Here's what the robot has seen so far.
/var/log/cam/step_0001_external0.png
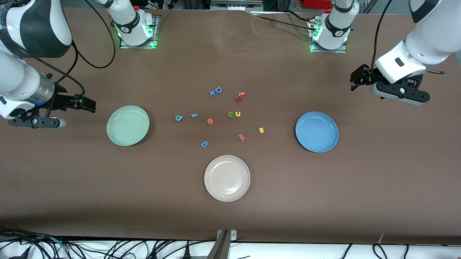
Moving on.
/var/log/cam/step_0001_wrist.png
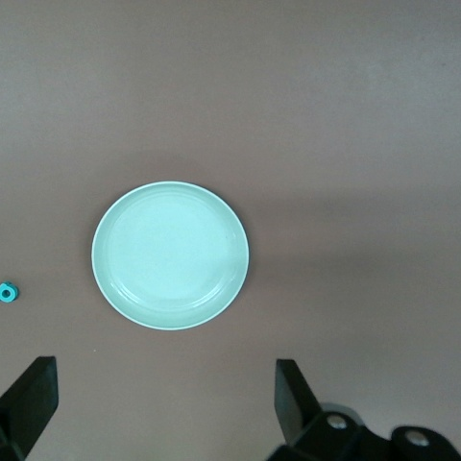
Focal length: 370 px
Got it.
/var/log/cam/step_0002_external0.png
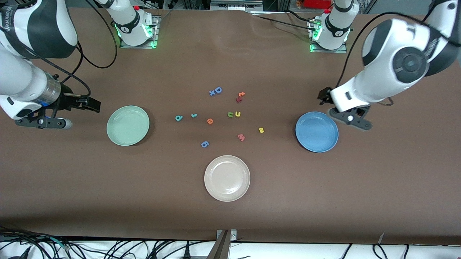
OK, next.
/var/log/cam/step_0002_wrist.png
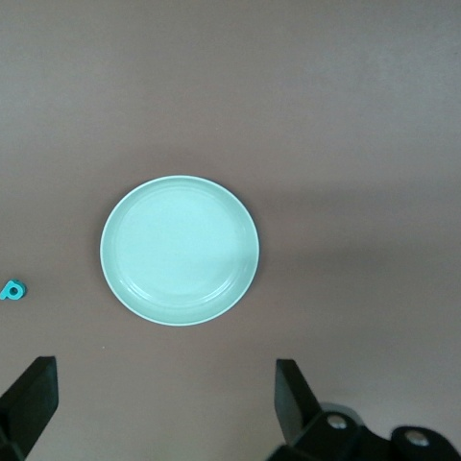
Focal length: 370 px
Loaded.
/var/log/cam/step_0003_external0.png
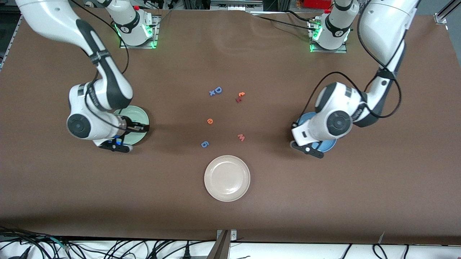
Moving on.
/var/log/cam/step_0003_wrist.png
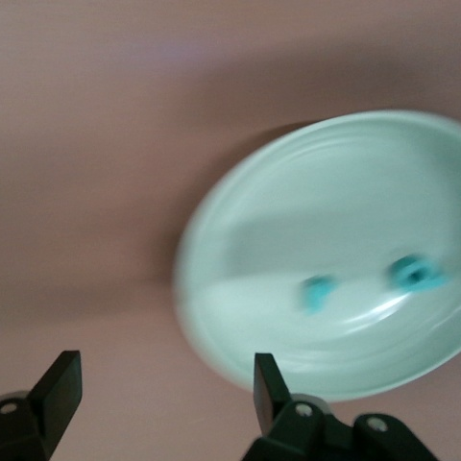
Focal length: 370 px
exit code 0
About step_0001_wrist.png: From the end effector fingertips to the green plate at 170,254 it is 33.4 cm.
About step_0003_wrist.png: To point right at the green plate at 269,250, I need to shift 5.9 cm right and 3.9 cm up.
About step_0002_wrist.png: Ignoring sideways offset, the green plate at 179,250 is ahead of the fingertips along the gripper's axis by 32.9 cm.
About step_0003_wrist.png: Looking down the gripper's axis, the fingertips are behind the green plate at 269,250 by 7.7 cm.
